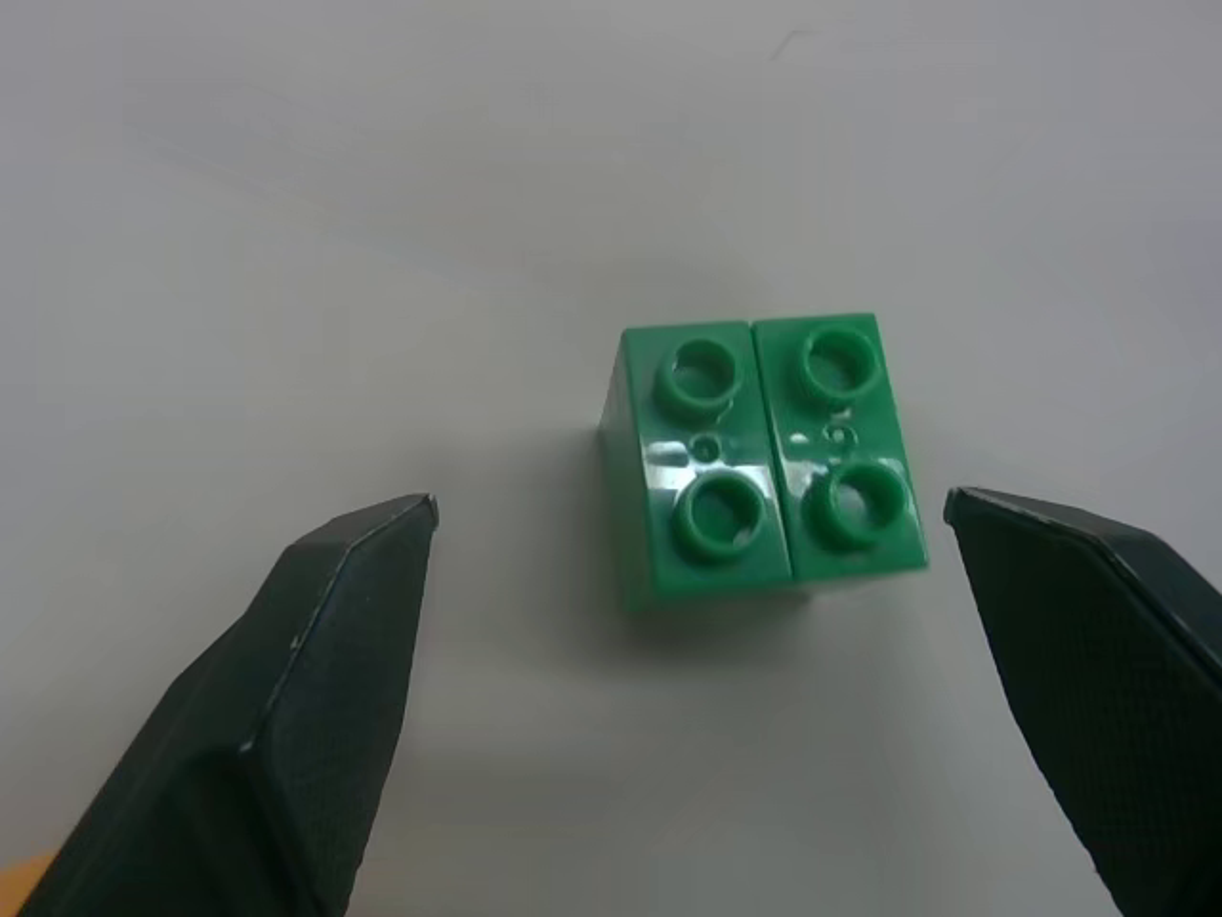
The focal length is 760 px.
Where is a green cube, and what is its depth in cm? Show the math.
Pixel: (697, 530)
Edges: (667, 327), (708, 595)
Span in pixels = sqrt((708 - 667)^2 + (595 - 327)^2) = 271 px
True span ≈ 3.4 cm
Distance = focal length * true span / span in pixels = 760 * 3.4 / 271 = 9.5 cm
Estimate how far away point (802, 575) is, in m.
0.090
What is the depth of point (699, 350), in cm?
9.6
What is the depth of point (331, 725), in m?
0.066
